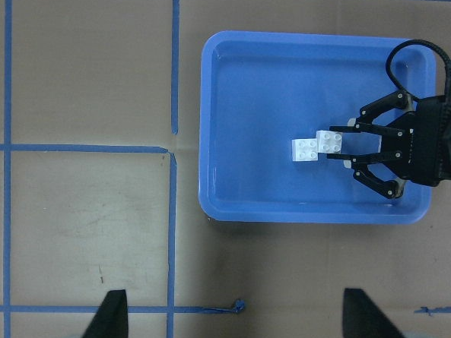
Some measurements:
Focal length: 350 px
Gripper-to-tray at x=274, y=88 alignment offset, please.
A) 8.0 cm to the left, then 13.1 cm up B) 8.0 cm to the left, then 13.1 cm down C) 8.0 cm to the right, then 13.1 cm down D) 8.0 cm to the right, then 13.1 cm up
D
Still short of the tray at x=274, y=88 after the jaws advance 55 cm straight ahead?
A) Yes B) No
B
